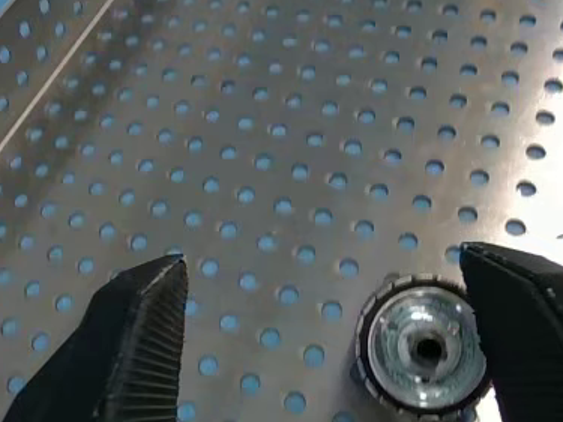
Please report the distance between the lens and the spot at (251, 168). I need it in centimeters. 21.3cm.
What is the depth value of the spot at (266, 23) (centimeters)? Its depth is about 25.6cm.
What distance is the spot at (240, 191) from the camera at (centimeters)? The camera is 21.0cm from the spot at (240, 191).
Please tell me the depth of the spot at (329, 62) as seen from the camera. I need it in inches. Estimated at 9.3in.
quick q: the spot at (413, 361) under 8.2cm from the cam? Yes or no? no
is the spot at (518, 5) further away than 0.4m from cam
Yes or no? no
